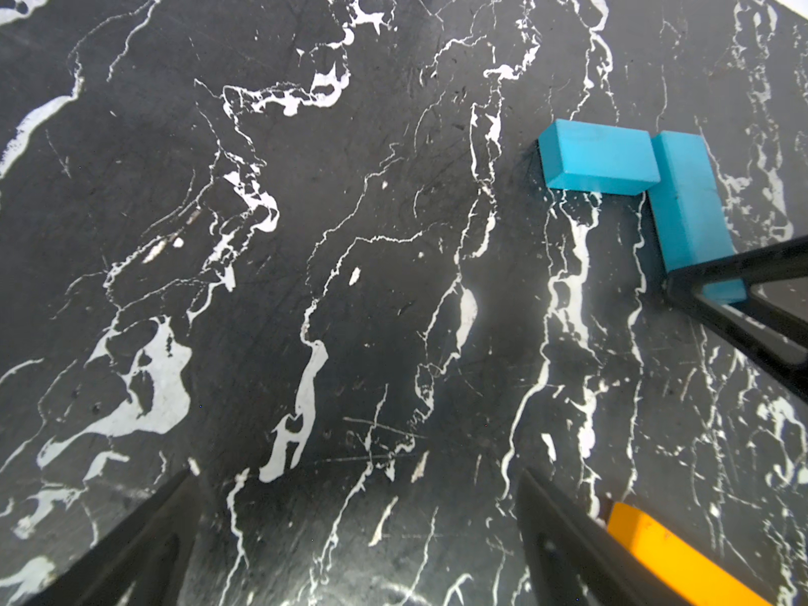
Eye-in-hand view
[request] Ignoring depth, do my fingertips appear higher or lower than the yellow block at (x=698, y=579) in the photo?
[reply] Higher.
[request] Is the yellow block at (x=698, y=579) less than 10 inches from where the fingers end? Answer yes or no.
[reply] Yes.
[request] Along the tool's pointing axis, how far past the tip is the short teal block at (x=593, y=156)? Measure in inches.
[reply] 4.9 inches.
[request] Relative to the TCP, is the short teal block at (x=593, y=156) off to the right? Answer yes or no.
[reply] Yes.
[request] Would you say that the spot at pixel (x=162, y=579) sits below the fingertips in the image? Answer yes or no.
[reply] Yes.
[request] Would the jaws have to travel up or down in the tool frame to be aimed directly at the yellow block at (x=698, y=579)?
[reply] Down.
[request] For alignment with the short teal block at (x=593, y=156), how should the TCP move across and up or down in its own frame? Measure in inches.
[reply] Right 4.8 inches and up 2.7 inches.
